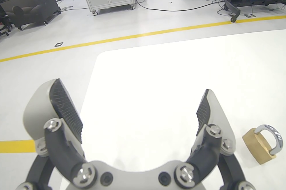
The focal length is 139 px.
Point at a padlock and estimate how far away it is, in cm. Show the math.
Location: (262, 143)
Edge pixels: (256, 127), (274, 158)
Span in pixels = √((274 − 256)² + (158 − 127)²) = 36 px
Actual span ≈ 4.7 cm
Depth = focal length × actual span ÷ span in pixels = 139 × 4.7 ÷ 36 = 18.1 cm
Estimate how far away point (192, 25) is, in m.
2.06
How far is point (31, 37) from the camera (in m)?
2.94
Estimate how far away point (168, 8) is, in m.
2.73
